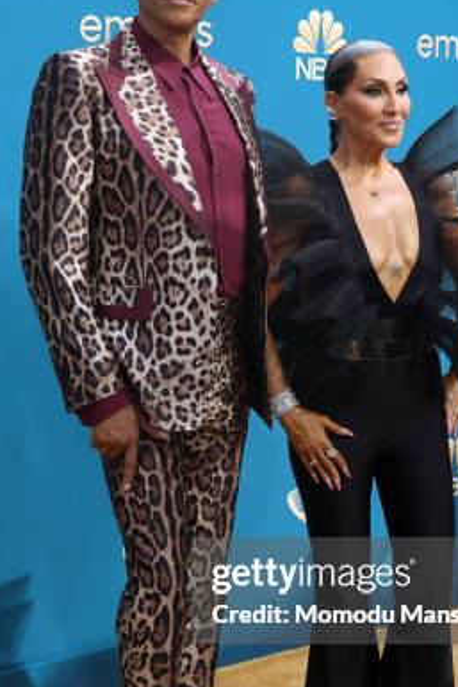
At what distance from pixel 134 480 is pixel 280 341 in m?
0.47

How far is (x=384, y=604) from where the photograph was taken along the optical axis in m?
3.89

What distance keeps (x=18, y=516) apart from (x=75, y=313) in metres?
1.14

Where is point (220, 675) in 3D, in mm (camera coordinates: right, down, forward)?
(-24, 882, 3548)

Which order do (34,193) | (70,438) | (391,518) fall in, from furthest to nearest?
(70,438), (391,518), (34,193)

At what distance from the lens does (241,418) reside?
2536mm

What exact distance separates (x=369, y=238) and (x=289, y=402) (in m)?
0.35

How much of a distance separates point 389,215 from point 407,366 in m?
0.30

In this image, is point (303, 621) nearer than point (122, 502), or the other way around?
point (122, 502)

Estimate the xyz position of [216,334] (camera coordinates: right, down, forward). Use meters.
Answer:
(-0.02, -0.02, 2.41)

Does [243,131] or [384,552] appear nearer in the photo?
[243,131]

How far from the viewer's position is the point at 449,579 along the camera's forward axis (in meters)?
2.76

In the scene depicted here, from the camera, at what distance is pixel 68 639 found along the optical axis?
3353mm

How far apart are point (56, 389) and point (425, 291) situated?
104cm

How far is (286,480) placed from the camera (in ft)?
12.1

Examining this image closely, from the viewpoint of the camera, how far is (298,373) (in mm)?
2657

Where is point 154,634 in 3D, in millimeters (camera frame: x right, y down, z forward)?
(-134, 518, 2386)

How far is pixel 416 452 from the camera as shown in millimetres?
2661

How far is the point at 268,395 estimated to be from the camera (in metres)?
2.55

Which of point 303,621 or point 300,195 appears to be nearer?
point 300,195

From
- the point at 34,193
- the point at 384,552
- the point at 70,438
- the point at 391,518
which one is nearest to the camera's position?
the point at 34,193

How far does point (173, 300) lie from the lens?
7.69 ft

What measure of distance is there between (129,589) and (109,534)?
3.30 ft
